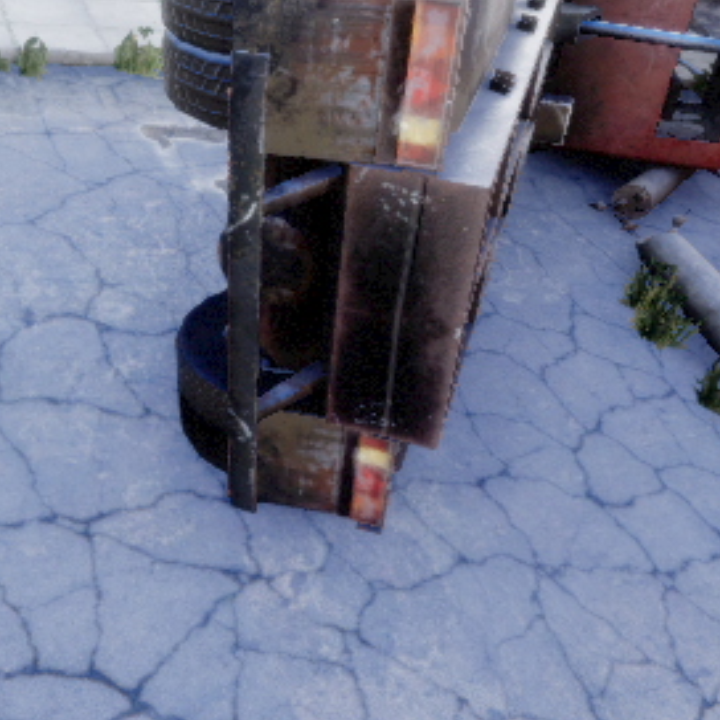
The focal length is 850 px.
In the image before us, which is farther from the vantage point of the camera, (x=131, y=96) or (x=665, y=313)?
(x=131, y=96)

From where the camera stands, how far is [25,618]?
3.86 metres

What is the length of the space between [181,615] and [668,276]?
5.37 metres

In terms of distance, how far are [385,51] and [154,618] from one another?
2796mm

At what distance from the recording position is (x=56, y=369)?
16.9 feet

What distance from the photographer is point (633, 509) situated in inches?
222

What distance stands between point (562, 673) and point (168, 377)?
284cm

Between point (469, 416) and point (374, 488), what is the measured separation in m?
1.52

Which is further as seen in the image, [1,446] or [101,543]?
[1,446]

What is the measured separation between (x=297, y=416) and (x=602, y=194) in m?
5.92

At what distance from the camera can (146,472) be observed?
4738mm

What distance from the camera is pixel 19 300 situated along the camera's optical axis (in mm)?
5557

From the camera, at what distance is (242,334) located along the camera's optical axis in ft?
12.3

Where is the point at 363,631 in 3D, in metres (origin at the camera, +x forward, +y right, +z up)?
(4.37, -0.01, -1.38)

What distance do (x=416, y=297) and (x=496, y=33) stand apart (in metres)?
1.75

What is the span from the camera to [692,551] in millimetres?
5489

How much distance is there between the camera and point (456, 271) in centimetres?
369

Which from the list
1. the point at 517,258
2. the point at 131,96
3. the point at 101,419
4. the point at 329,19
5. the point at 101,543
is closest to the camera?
the point at 329,19

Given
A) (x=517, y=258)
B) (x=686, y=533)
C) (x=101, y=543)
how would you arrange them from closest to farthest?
(x=101, y=543) → (x=686, y=533) → (x=517, y=258)

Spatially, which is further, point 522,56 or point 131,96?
point 131,96

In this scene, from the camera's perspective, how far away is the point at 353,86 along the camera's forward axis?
3366 millimetres

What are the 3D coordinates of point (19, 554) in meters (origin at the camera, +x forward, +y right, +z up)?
(4.10, -1.74, -0.99)

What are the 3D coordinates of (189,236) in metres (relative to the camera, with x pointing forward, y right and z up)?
(6.69, -1.40, 0.99)
